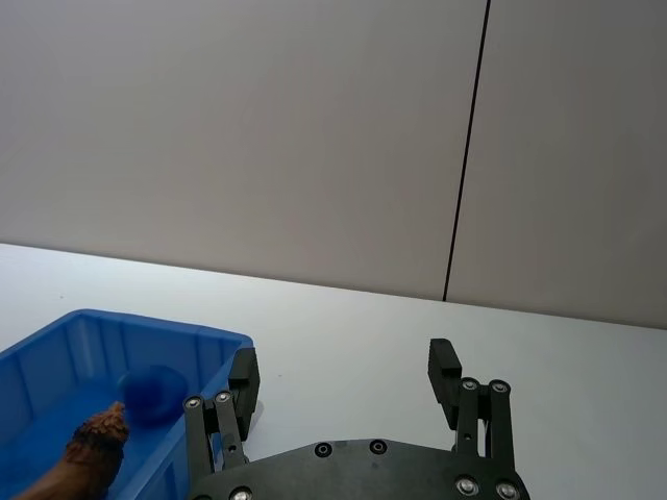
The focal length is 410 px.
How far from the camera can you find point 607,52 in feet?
1.458

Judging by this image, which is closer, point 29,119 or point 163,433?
point 163,433

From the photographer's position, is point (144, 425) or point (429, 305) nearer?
point (144, 425)

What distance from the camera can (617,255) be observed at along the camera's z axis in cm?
51.1

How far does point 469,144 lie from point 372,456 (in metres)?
0.471

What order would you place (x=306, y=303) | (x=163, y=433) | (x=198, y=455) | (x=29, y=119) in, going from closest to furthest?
(x=198, y=455) < (x=163, y=433) < (x=306, y=303) < (x=29, y=119)

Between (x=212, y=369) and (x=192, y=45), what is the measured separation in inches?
16.41

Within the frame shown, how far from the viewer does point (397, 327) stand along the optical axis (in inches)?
20.21

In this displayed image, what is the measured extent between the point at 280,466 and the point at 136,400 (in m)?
0.292

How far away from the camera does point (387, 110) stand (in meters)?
0.516

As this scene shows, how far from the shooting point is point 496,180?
1.690 feet

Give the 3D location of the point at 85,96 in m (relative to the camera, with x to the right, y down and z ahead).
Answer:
(-0.352, -0.220, 0.581)

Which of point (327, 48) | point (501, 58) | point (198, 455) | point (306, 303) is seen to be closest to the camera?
point (198, 455)

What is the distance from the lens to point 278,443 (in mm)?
337

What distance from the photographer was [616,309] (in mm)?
535

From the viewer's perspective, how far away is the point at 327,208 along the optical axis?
22.69 inches

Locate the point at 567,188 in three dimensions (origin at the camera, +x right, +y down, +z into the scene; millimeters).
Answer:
(287, -77, 499)

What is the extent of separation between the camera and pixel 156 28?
1.746ft

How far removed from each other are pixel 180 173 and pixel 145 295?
0.596 ft

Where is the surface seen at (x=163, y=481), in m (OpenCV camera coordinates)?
(-0.100, 0.137, 0.240)

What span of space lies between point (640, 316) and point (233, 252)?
0.567 m

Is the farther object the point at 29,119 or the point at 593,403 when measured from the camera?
the point at 29,119

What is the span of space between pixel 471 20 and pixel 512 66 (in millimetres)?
70
